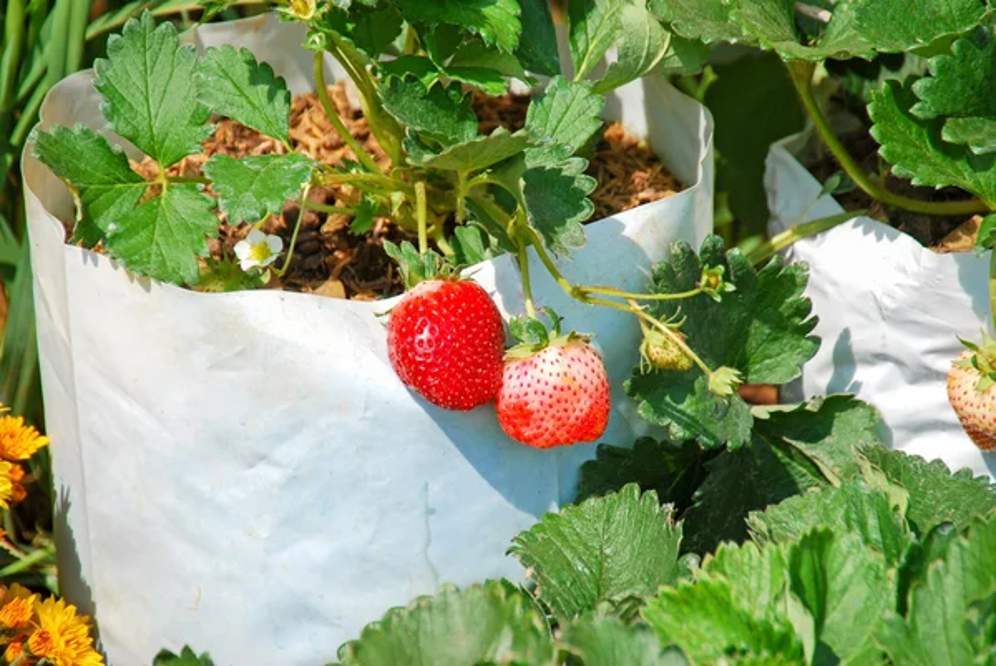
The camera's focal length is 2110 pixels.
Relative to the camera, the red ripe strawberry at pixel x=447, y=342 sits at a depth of twenty-three inches.
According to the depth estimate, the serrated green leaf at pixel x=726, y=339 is twenty-six inches from the camera.
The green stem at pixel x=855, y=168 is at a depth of twenty-seven inches.
